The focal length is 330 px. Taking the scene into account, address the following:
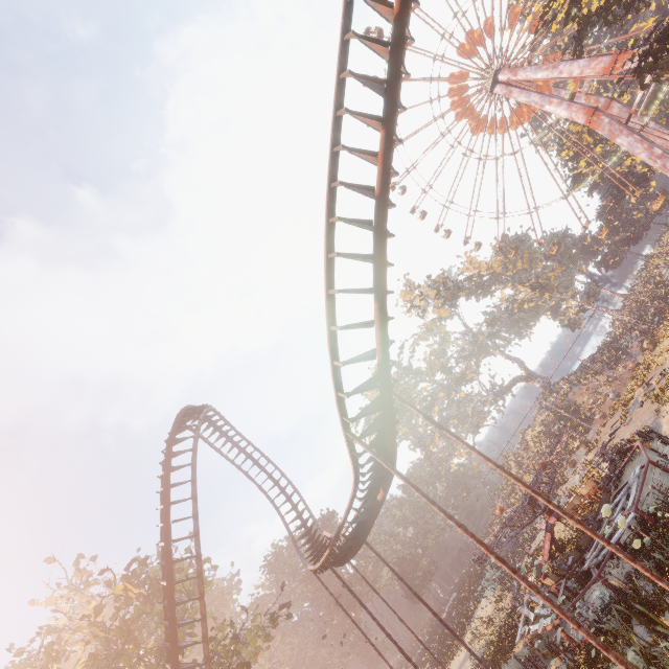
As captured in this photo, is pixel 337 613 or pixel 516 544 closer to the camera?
pixel 516 544

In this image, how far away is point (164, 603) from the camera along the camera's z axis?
16.5 meters

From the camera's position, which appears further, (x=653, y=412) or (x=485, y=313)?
(x=485, y=313)

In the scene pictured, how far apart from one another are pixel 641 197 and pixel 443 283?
100ft

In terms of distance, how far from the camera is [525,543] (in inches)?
1337

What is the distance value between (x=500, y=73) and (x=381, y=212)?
4376 cm

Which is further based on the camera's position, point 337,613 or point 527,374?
point 337,613

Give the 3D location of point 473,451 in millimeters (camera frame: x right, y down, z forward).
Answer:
(4060, 3416, 9805)

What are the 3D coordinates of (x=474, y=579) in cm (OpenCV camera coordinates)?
(1570, 2757, 3762)

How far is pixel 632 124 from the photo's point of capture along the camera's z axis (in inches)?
1437

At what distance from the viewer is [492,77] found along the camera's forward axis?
38781mm

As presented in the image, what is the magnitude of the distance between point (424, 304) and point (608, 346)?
28679mm

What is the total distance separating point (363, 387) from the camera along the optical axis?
952 cm

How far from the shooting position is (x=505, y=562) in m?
7.79

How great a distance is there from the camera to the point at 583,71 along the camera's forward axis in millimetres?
32938

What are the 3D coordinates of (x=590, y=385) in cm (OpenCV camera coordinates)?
(3219, 638, 4212)

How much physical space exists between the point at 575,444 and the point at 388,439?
1520 inches

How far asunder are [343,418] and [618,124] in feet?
140

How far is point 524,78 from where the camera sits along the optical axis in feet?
121

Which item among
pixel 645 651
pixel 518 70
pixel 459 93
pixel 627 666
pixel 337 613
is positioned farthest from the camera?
pixel 337 613

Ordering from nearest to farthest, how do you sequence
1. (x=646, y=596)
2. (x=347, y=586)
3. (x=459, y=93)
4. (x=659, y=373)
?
(x=646, y=596)
(x=347, y=586)
(x=659, y=373)
(x=459, y=93)

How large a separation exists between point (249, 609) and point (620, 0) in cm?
11195

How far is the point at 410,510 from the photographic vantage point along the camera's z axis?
72.2 meters
